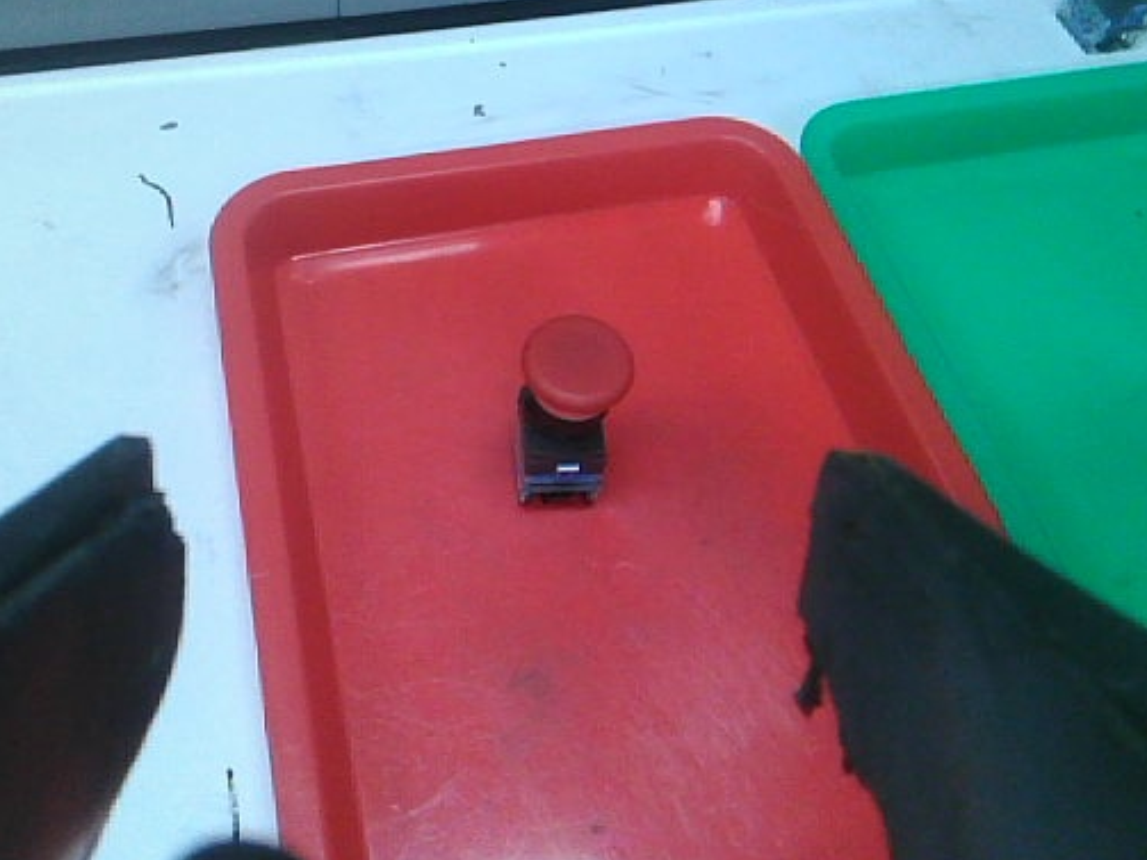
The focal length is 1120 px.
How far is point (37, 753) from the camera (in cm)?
8.3
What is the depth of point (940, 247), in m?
0.52
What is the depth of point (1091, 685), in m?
0.07
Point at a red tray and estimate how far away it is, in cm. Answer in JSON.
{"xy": [502, 680], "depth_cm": 37.8}
